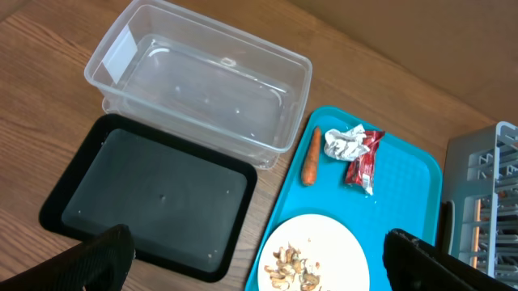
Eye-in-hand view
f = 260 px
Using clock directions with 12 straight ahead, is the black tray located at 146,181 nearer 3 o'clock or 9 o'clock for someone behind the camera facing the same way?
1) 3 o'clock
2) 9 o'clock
2
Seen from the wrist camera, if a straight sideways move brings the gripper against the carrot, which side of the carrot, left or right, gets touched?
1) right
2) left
2
